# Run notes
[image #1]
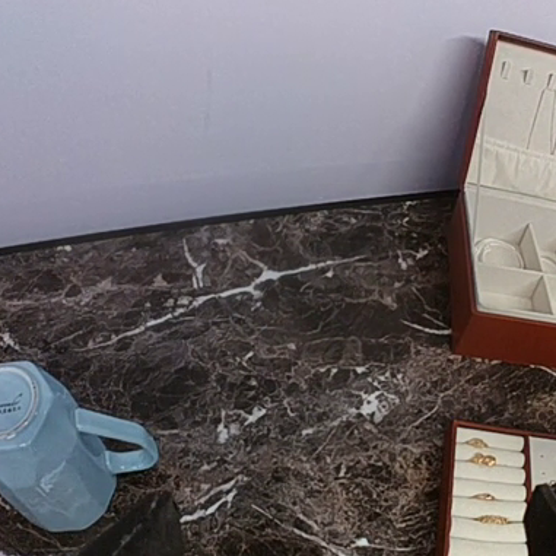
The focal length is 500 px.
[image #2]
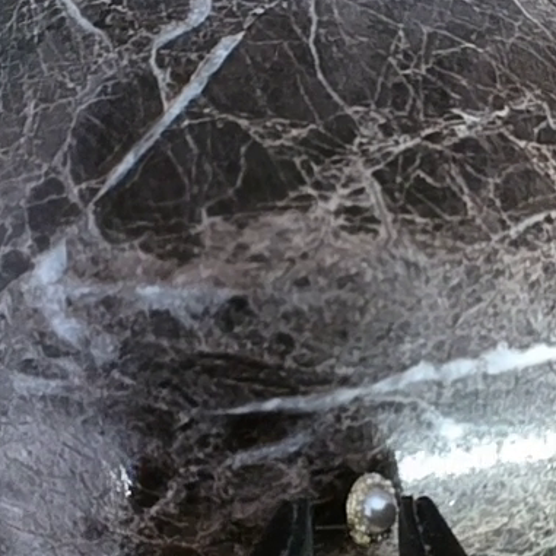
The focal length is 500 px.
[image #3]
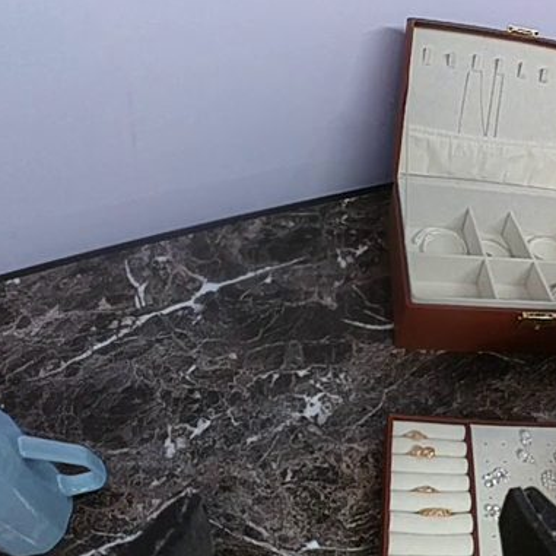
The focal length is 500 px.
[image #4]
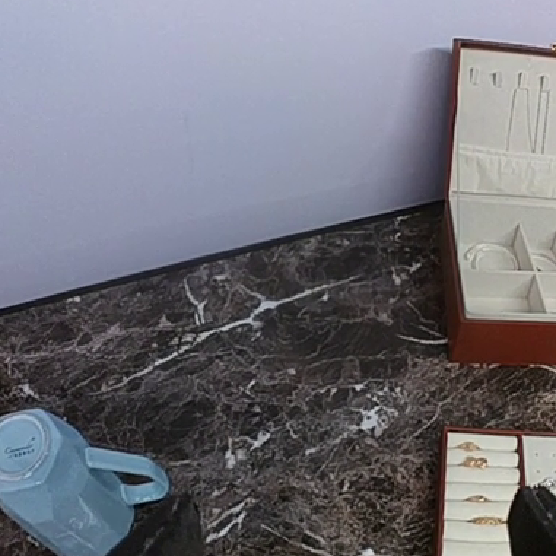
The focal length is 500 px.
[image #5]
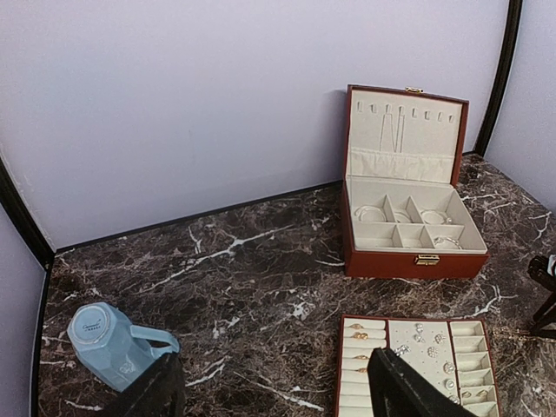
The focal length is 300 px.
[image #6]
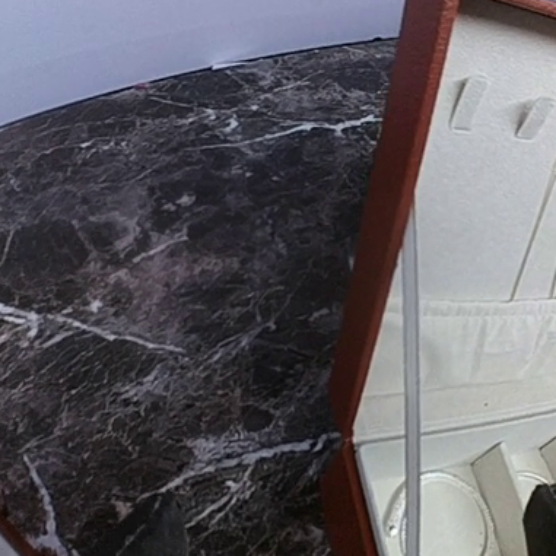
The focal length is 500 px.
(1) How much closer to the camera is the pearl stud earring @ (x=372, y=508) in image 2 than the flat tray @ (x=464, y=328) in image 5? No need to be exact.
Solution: 23 cm.
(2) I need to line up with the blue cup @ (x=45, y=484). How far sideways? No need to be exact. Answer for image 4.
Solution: Left 18 cm.
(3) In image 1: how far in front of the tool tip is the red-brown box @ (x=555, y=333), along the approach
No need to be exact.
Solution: 27 cm.
